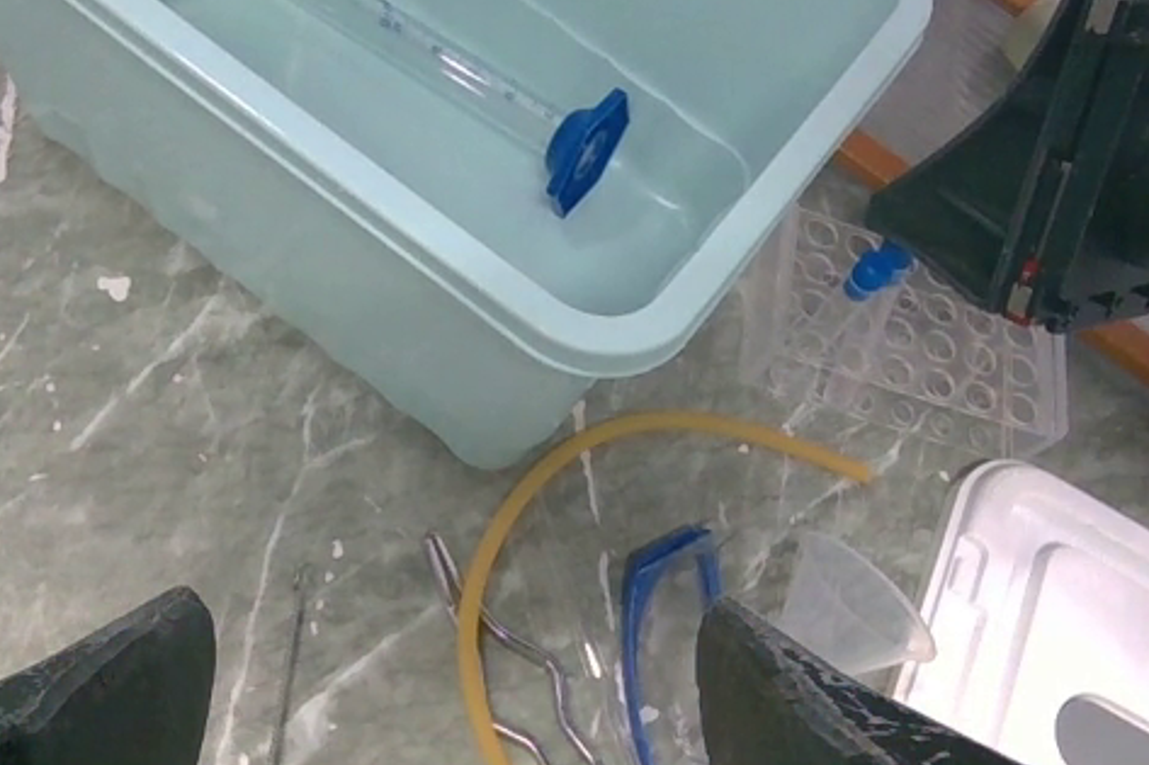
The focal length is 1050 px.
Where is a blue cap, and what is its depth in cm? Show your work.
Pixel: (593, 127)
Edges: (551, 198), (617, 88)
Size in the image = sqrt((617 - 551)^2 + (198 - 88)^2) = 128 px
Actual size ≈ 5.0 cm
Depth = focal length * actual size / size in the image = 1050 * 5.0 / 128 = 41.0 cm
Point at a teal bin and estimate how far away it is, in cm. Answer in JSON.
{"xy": [329, 171], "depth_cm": 26.9}
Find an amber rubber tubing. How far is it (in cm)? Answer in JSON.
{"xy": [644, 423], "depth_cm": 42.7}
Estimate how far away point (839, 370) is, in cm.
46.0
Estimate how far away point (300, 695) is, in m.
0.36
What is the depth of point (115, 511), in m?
0.37
